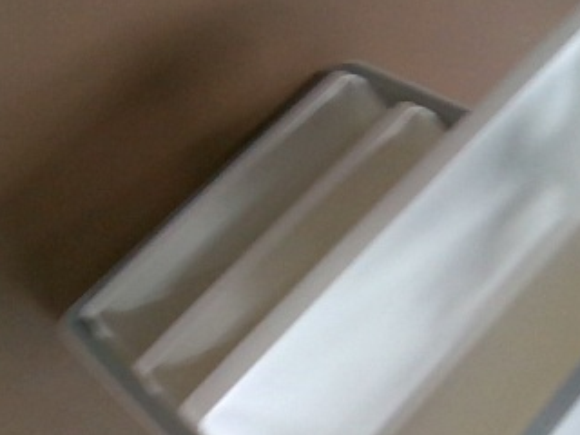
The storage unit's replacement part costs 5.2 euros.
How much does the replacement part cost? 5.2 euros
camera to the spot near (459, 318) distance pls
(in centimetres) 39.2
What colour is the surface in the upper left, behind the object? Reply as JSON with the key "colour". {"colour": "brown"}
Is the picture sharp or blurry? Blurry
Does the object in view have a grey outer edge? Yes, it does
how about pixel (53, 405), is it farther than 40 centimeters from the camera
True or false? True.
